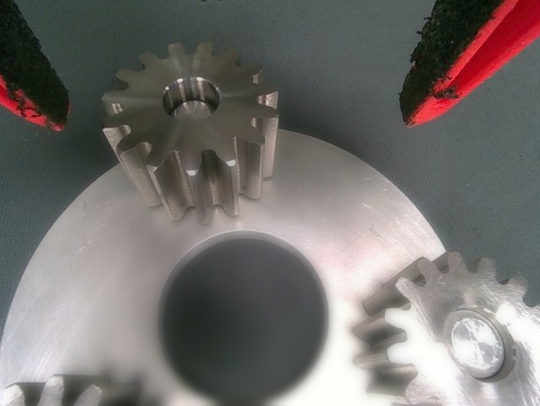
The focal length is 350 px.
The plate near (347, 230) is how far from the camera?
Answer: 0.115 m
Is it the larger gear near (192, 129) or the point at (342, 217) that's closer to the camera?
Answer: The larger gear near (192, 129)
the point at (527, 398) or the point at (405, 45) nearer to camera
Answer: The point at (527, 398)
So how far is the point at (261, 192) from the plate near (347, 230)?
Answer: 0.032 m
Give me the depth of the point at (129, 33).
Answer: 0.162 m
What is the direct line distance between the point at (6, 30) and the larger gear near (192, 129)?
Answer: 0.044 m
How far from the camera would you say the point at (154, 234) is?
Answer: 0.111 m
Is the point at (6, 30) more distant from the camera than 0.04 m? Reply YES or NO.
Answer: YES
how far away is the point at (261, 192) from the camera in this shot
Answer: 0.121 m
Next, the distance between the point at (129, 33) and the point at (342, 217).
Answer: 0.133 m
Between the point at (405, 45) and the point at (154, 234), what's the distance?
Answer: 0.145 m
